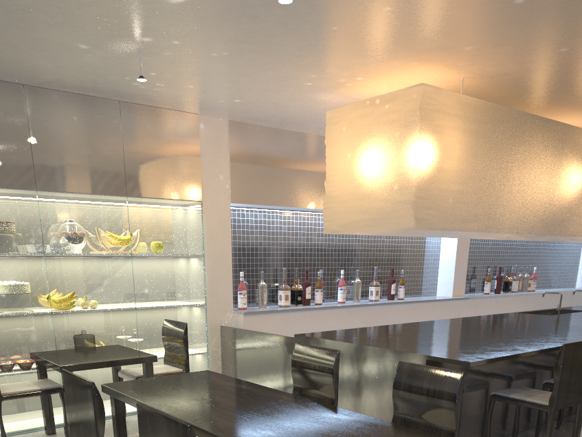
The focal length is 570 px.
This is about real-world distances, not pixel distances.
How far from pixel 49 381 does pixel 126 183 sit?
0.85 metres

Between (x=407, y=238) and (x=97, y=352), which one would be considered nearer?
(x=97, y=352)

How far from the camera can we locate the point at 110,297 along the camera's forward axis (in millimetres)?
2370

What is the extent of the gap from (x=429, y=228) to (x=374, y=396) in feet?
1.93

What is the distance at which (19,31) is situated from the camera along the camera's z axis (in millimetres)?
1788

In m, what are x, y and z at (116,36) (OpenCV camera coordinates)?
(-0.47, -0.45, 1.83)

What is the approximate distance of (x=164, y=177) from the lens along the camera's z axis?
2572 mm

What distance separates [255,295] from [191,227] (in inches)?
21.7

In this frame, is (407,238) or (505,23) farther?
(407,238)

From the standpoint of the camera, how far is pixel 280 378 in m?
2.33

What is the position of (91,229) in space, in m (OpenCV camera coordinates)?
(-0.78, 0.04, 2.35)

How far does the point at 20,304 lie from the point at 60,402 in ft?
1.33

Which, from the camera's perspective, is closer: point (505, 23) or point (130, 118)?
point (505, 23)

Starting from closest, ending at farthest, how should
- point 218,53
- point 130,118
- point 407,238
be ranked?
point 218,53, point 130,118, point 407,238

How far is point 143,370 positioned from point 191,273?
648 mm

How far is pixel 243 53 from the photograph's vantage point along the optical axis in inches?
77.5

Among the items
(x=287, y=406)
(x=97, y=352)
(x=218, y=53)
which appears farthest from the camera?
(x=97, y=352)

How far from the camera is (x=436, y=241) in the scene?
391 cm

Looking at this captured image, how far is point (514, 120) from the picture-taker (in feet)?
7.69

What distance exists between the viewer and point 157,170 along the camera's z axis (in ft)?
8.38

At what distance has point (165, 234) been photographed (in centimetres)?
255

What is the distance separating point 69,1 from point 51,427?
1377mm

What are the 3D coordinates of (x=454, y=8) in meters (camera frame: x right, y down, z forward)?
(0.39, -0.46, 1.67)
